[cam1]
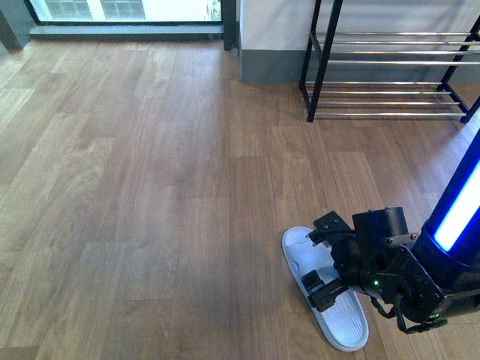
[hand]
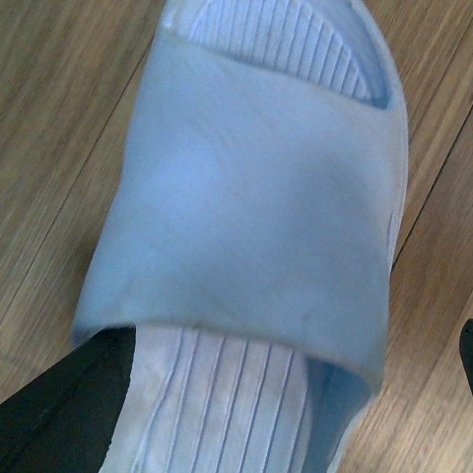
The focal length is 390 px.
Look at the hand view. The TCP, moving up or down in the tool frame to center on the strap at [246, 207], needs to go 3.0 centimetres up.
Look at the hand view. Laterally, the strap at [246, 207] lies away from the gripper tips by 1.3 centimetres to the left.
